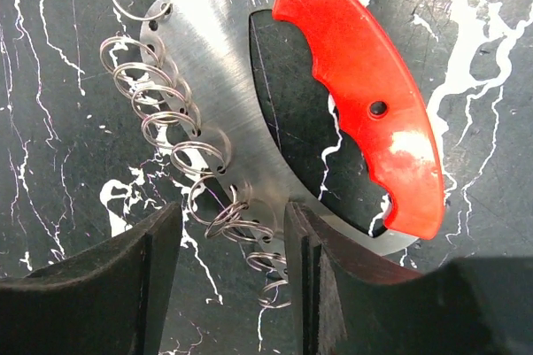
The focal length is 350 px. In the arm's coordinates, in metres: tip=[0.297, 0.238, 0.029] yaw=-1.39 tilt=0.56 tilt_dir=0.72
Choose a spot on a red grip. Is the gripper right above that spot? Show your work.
Red grip: at (358, 63)
Where the gripper would land: (241, 194)
Offset right in the picture ≈ 0.044 m
Offset up in the picture ≈ 0.061 m
Picture right, in the arm's axes = (cos(yaw), sin(yaw)) = (cos(-1.39), sin(-1.39)) = (0.180, -0.984)
Picture up, in the arm's axes = (-sin(yaw), cos(yaw)) = (0.984, 0.180)
Move = offset right * picture right + offset up * picture up = 0.044 * (0.180, -0.984) + 0.061 * (0.984, 0.180) = (0.068, -0.032) m
Goal = tip + move = (0.297, 0.238) + (0.068, -0.032) = (0.365, 0.206) m
Length of the move = sqrt(0.068^2 + (-0.032)^2) = 0.075 m
Lined up (within 0.02 m)? 0.075 >= 0.02, so no
